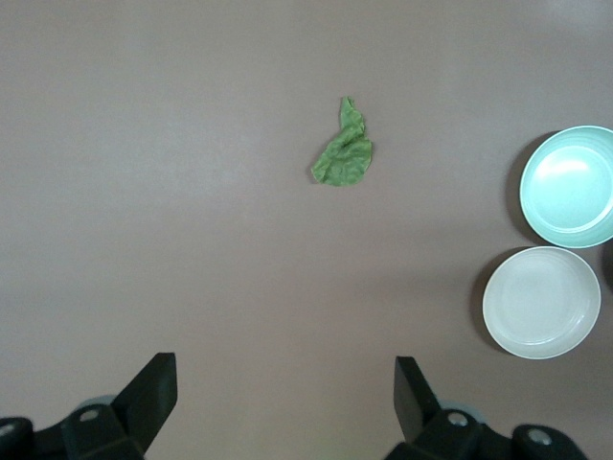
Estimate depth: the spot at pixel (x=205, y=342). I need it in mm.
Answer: 670
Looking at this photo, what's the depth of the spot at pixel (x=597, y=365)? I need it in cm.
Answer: 66.4
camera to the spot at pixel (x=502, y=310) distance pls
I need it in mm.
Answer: 646
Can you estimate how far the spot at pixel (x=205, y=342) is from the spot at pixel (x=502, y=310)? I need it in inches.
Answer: 20.9
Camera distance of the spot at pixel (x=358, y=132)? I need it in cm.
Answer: 59.8
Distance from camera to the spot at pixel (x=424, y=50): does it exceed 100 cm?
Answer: no
